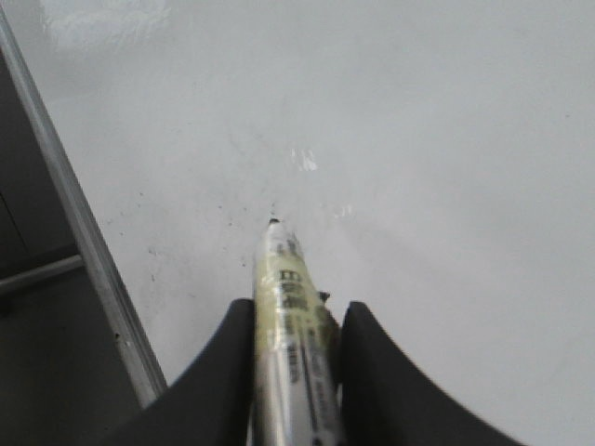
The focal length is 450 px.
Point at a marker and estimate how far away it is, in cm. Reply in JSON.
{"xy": [296, 409], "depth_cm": 7.7}
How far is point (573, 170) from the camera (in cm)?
17.6
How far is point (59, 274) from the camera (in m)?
1.215
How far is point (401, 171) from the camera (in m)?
0.214
